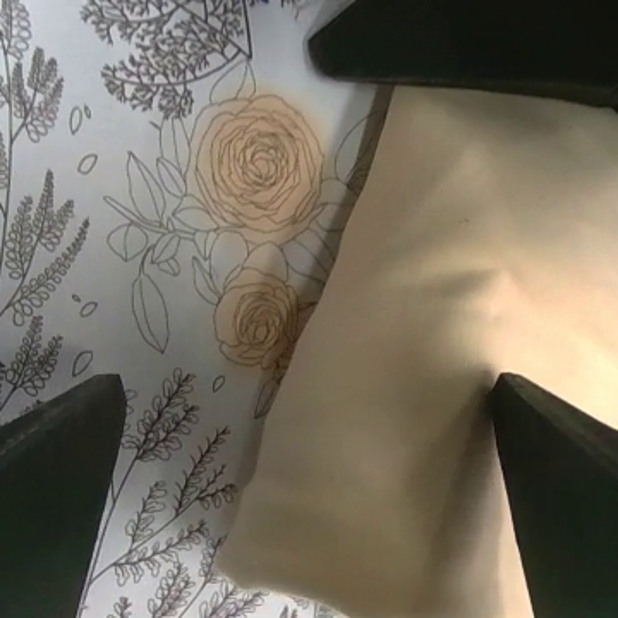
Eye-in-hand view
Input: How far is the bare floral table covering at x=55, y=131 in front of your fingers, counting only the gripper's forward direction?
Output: 48 millimeters
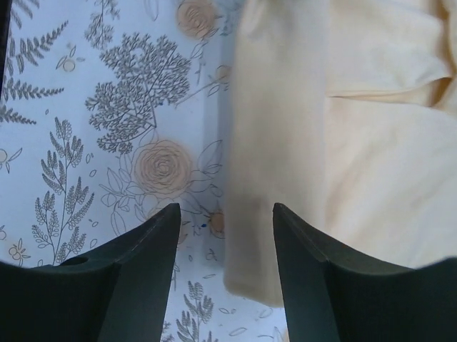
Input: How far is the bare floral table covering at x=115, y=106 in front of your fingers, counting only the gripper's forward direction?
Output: 73 millimeters
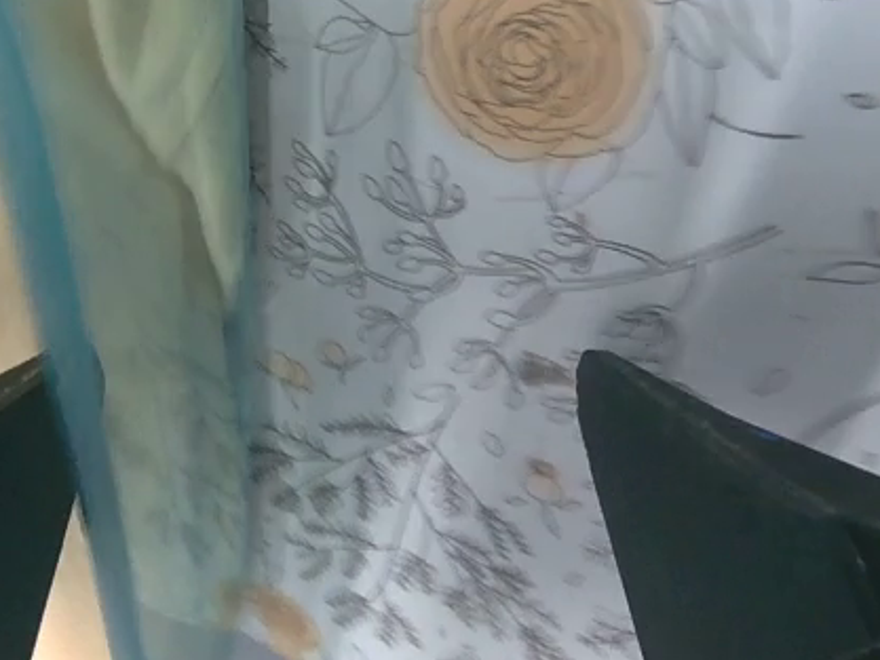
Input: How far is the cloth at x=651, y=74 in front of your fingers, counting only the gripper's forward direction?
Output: 19 millimeters
